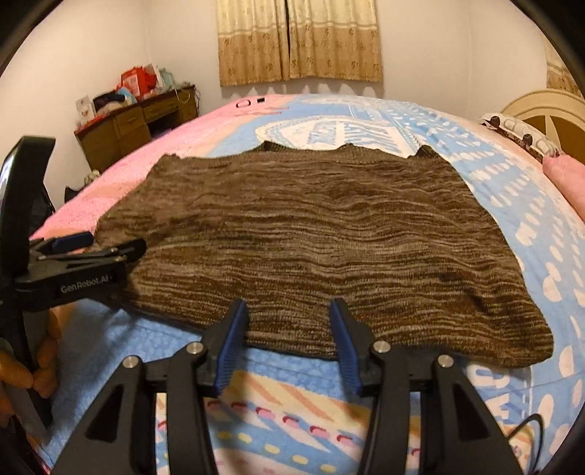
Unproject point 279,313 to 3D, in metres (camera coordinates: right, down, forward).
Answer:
(-0.003, 0.033, 0.112)

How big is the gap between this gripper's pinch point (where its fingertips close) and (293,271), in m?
0.024

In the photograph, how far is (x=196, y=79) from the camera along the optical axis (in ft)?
5.405

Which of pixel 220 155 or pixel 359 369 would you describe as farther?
pixel 220 155

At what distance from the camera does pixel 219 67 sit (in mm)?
1521

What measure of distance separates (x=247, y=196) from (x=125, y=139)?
1.619 m

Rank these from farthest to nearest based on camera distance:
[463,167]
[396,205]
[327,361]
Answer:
1. [463,167]
2. [396,205]
3. [327,361]

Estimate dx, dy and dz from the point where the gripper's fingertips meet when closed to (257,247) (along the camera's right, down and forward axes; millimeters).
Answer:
(-20, -38, 15)

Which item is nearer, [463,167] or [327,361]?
[327,361]

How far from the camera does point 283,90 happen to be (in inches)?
66.67

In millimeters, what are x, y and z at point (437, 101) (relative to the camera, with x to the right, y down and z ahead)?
(1380, -1357, 1352)

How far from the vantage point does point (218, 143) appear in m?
0.358

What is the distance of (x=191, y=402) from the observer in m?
0.049

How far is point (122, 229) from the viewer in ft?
0.598

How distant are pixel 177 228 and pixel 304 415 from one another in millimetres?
157

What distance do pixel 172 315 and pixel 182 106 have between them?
2.232 metres

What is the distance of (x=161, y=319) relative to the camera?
0.119 m

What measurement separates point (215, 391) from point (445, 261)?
0.462 ft

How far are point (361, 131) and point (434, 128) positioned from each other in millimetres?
274

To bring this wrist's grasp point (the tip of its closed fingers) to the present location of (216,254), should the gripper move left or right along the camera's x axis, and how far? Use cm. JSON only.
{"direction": "left", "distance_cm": 4.7}

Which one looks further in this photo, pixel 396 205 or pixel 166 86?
pixel 166 86

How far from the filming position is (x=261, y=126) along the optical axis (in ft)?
1.406

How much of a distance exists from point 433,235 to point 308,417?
13.9 centimetres

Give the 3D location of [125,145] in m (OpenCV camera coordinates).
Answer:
(-1.124, -0.732, 1.147)

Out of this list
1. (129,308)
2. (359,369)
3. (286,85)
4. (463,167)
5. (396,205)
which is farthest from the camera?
(286,85)

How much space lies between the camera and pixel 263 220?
156 millimetres

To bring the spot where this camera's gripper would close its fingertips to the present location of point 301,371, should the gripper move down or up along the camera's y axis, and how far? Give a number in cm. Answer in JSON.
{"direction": "down", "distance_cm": 2.0}
